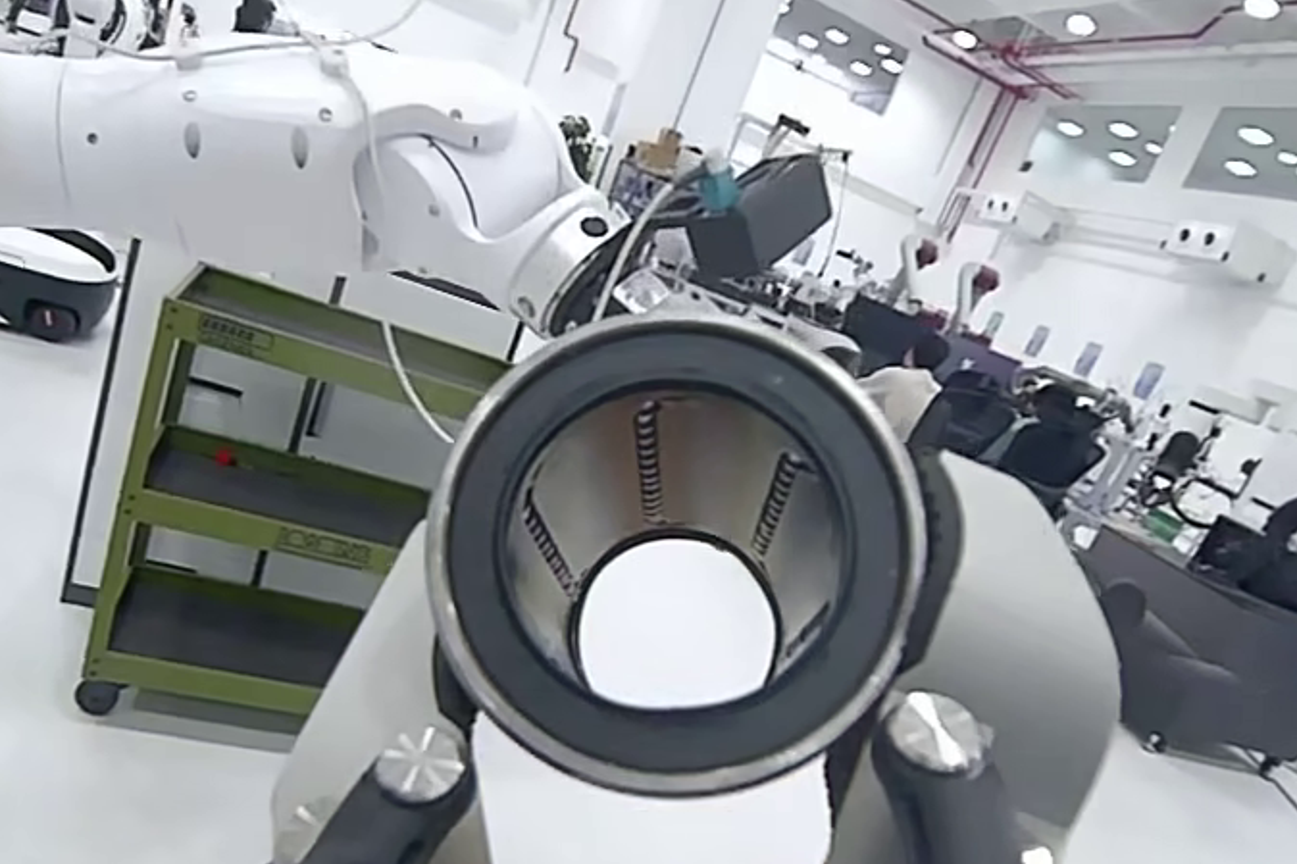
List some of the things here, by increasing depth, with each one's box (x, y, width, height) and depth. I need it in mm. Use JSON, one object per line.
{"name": "green tool cart", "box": [75, 267, 431, 460], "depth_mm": 1684}
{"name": "black office chair", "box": [935, 383, 85, 77], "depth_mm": 3828}

